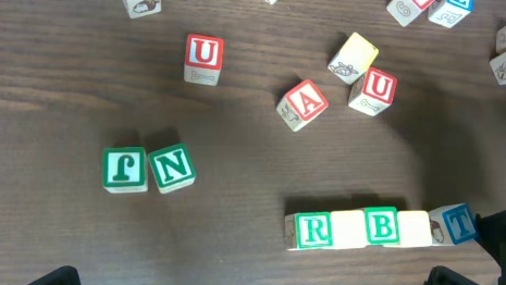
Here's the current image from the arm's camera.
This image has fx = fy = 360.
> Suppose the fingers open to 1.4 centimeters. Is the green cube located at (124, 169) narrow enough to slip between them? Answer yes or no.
No.
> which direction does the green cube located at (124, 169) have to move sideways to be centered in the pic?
right
